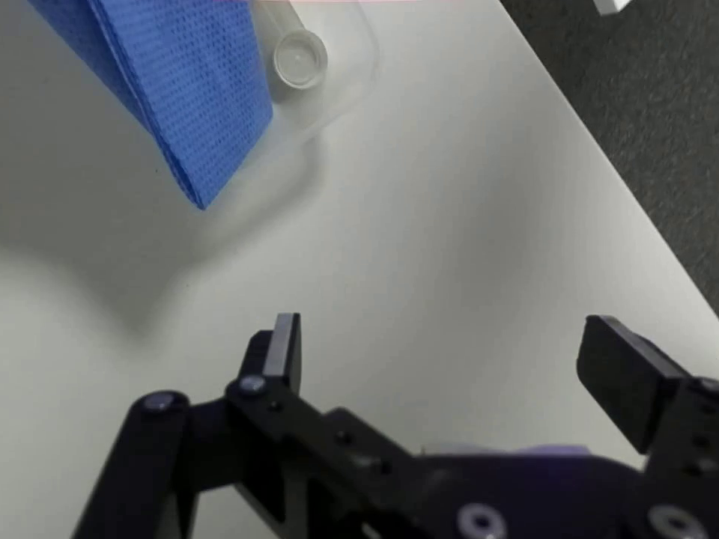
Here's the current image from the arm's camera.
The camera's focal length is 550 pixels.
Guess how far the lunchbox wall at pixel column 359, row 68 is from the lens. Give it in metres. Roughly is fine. Around 0.33 m.
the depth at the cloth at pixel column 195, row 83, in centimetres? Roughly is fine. 22 cm, roughly.
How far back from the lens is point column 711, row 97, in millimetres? Point column 711, row 97 sits about 1586 mm away.
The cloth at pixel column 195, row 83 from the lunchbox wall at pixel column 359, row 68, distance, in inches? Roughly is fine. My estimate is 5 in.
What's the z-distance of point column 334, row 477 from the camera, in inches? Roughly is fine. Maybe 3 in.
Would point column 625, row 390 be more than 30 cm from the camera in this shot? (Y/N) N.
